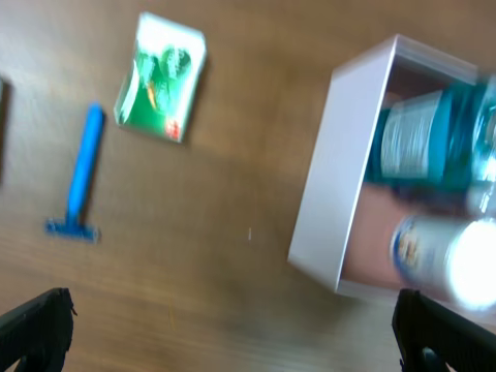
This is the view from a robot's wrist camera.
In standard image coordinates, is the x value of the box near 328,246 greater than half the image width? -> yes
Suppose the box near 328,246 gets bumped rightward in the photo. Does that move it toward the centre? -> no
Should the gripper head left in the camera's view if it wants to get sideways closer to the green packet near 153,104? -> yes
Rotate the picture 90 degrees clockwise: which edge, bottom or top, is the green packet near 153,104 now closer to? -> top
